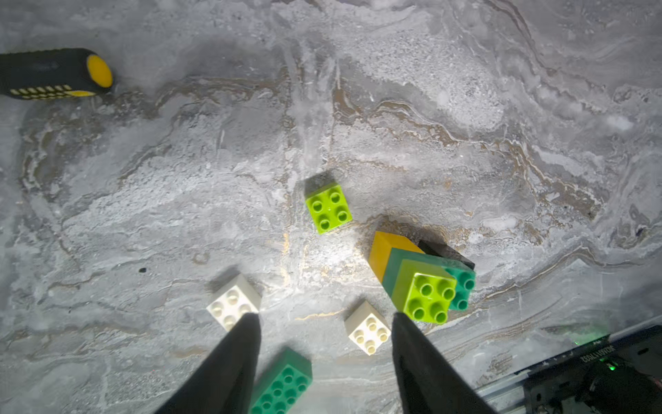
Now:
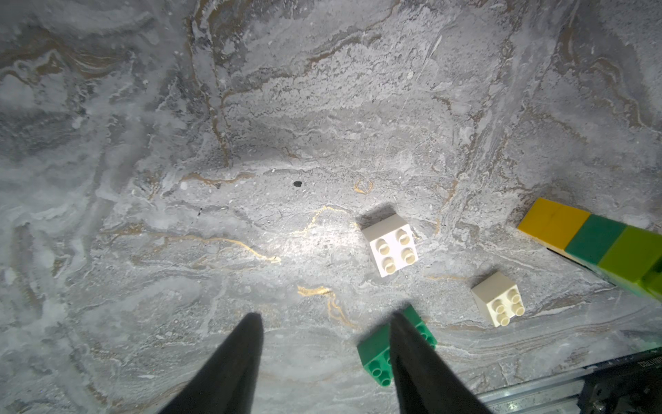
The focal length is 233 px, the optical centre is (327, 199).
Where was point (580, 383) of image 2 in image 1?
[519, 390]
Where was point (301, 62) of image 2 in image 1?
[113, 182]
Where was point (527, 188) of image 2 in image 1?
[361, 223]
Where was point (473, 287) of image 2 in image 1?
[345, 319]
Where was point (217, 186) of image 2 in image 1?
[78, 287]
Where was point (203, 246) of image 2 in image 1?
[81, 335]
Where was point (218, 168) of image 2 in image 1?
[73, 274]
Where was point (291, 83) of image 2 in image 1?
[111, 199]
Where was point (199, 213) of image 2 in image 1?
[69, 311]
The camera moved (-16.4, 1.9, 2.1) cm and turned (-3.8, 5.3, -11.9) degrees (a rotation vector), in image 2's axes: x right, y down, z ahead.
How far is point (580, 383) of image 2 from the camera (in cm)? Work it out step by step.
Same point in image 1: (519, 390)
Lens distortion: small, but non-square pixels can throw off triangulation
Depth by eye ≈ 29.6 cm
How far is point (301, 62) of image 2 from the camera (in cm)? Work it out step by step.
Same point in image 1: (113, 182)
Lens distortion: small, but non-square pixels can throw off triangulation
Depth by eye ≈ 14.7 cm
